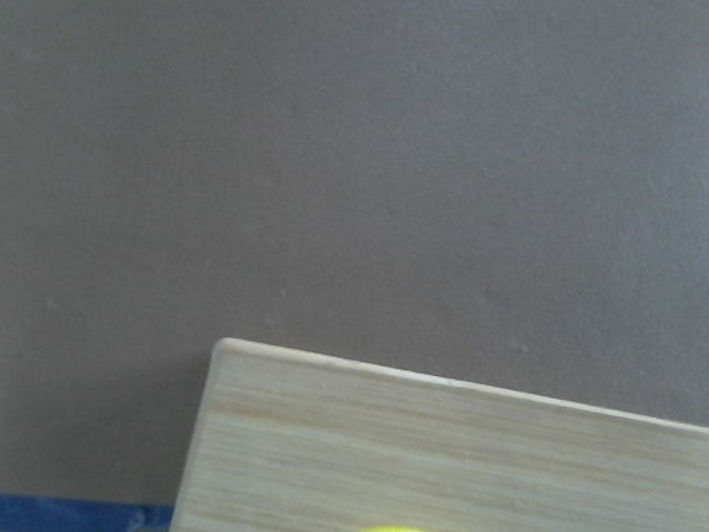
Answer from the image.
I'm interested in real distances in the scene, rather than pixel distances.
Q1. What is the Euclidean distance between the spot at <460, 11> and the spot at <194, 500>? Answer in a sentence.
A1. I'd say 177 mm.

Q2. Which of the two, the spot at <194, 500> or the spot at <244, 204>, is further from the camera? Answer in a sentence.
A2. That's the spot at <244, 204>.

Q3. Need to know if the spot at <460, 11> is further from the camera than the spot at <588, 507>.
A3. yep

Q4. Length of the straight line joining the spot at <270, 258> and the spot at <50, 357>? Tell me briefly.
A4. Looks like 72 mm.

Q5. What's the 3D distance the spot at <244, 204> to the spot at <588, 507>? Tell me briefly.
A5. roughly 131 mm

Q6. Depth of the spot at <50, 357> from the viewer? Tell me briefly.
A6. 189 mm.

Q7. Estimate how far from the lens the spot at <319, 492> is. Answer in a sentence.
A7. The spot at <319, 492> sits about 165 mm away.

